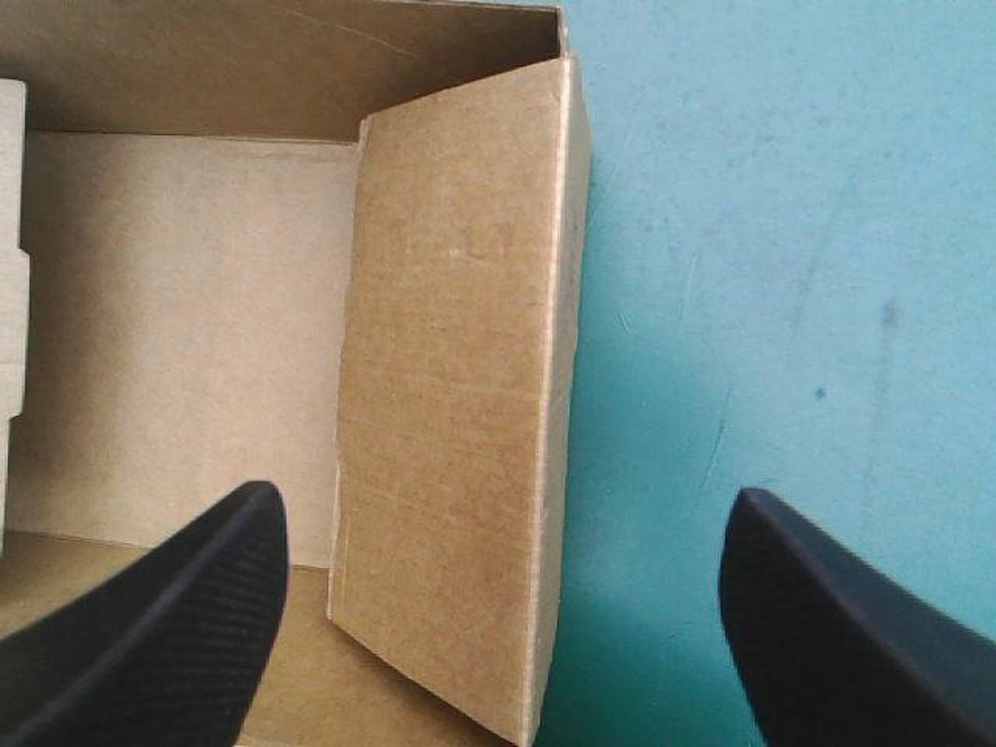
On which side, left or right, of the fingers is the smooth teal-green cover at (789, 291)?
Right for the smooth teal-green cover at (789, 291).
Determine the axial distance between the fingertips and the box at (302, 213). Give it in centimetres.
Approximately 21.5 centimetres.
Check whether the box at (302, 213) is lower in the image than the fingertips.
No.
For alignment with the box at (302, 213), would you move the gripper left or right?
I'm going with left.
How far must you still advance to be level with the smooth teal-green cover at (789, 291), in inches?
Still 6.8 inches.
